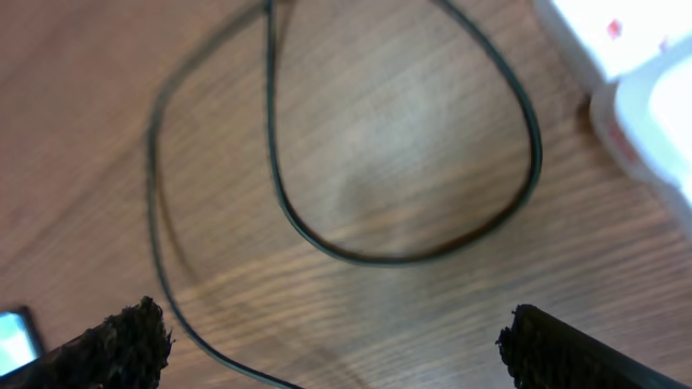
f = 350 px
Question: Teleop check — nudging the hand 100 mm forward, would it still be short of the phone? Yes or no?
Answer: Yes

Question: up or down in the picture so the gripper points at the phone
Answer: Down

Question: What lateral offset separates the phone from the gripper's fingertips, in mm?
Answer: Left by 274 mm

